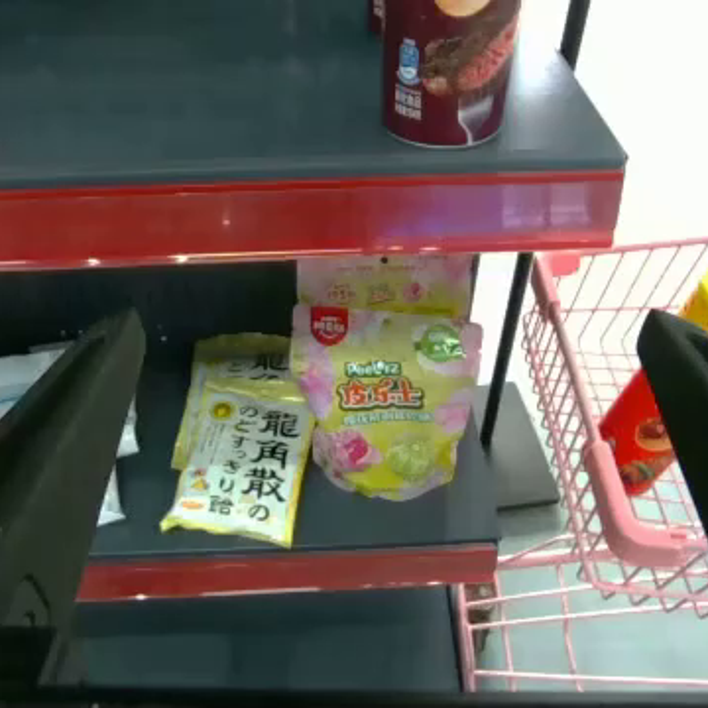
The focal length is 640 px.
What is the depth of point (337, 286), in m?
0.635
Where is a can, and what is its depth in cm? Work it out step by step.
Position in the image: (447, 36)
Endpoints: (384, 73), (508, 73)
Size in pixels = 508 - 384 = 124 px
Physical size ≈ 6.1 cm
Distance from the camera = focal length * physical size / size in pixels = 640 * 6.1 / 124 = 31.5 cm
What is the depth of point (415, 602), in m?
0.981
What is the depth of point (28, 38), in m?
0.474
